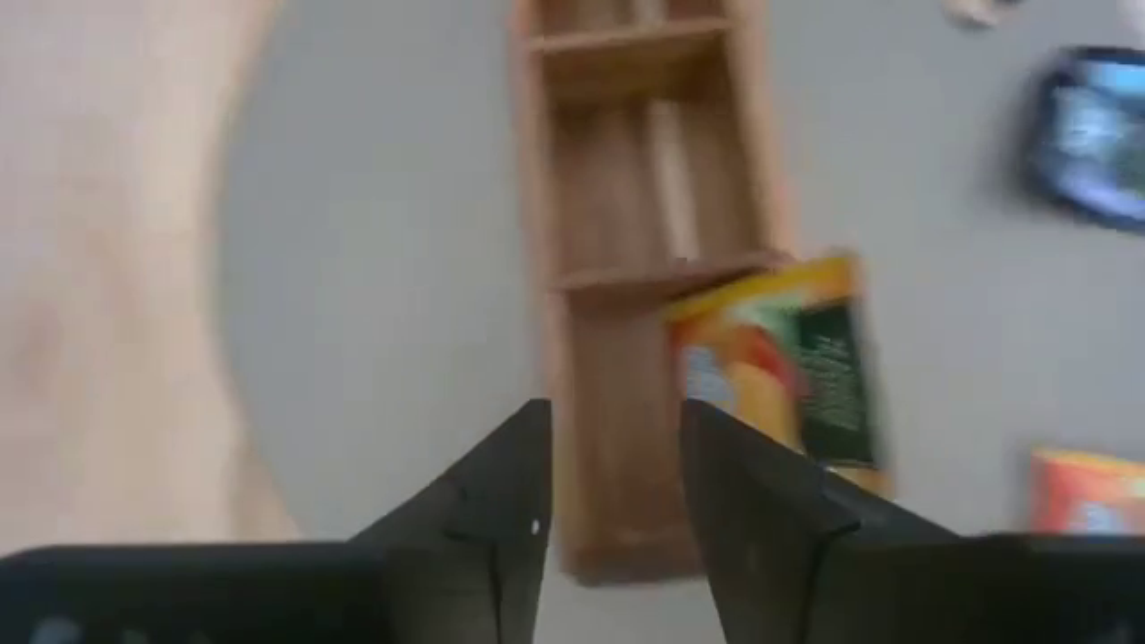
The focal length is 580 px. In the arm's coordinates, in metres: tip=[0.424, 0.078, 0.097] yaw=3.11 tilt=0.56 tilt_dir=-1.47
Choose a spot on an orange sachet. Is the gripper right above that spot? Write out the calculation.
Orange sachet: pixel (779, 365)
Spot straight below the gripper: (620, 431)
Error right in the picture ~ 0.043 m
Error up in the picture ~ 0.016 m
Picture right, in the arm's axes = (cos(yaw), sin(yaw)) = (cos(3.11), sin(3.11)) = (-1.000, 0.032)
Picture up, in the arm's axes = (-sin(yaw), cos(yaw)) = (-0.032, -1.000)
Move = error right * picture right + error up * picture up = 0.043 * (-1.000, 0.032) + 0.016 * (-0.032, -1.000) = (-0.044, -0.015) m
Target = tip + move = (0.424, 0.078) + (-0.044, -0.015) = (0.380, 0.063) m
Distance to move = sqrt((-0.044)**2 + (-0.015)**2) = 0.046 m
Lined up (within 0.02 m)? 0.046 >= 0.02, so no
